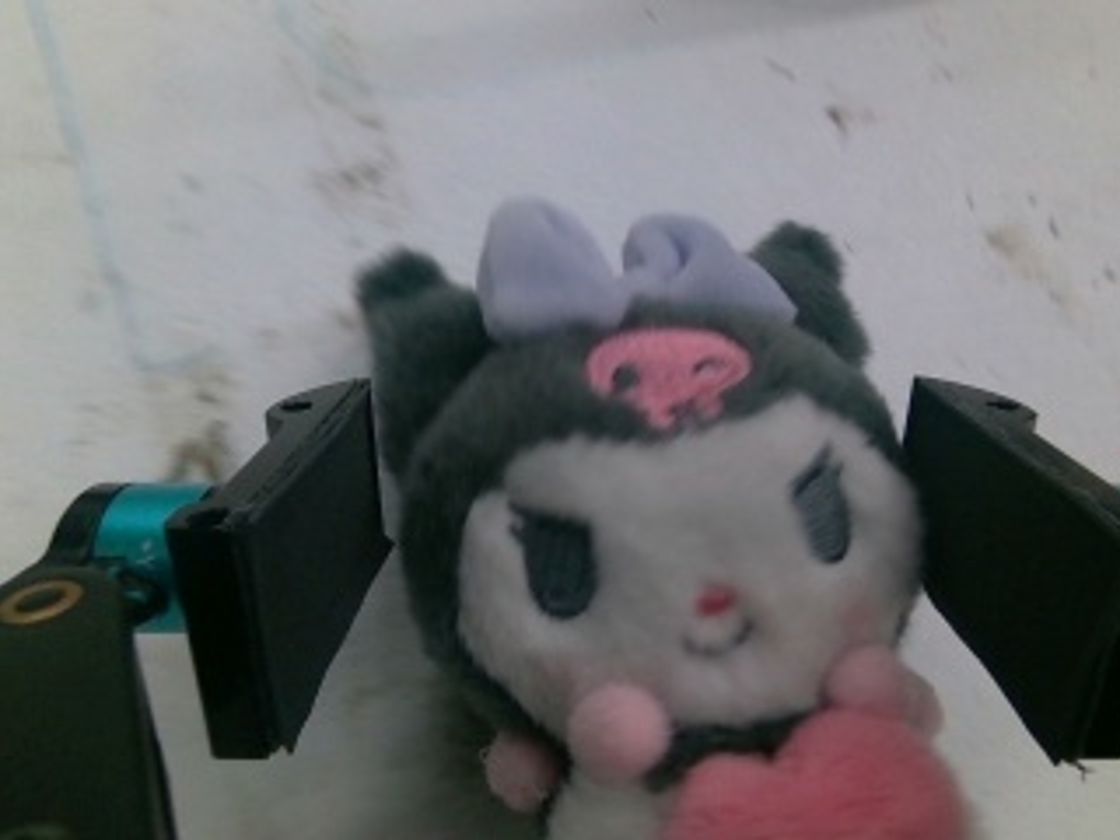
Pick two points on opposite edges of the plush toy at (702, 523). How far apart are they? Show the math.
Real size ≈ 5.9 cm
Edges: (407, 567), (913, 493)
Size in pixels = sqrt((913 - 407)^2 + (567 - 493)^2) = 511 px
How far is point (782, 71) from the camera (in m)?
0.199
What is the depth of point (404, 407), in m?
0.109
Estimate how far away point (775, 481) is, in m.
0.079
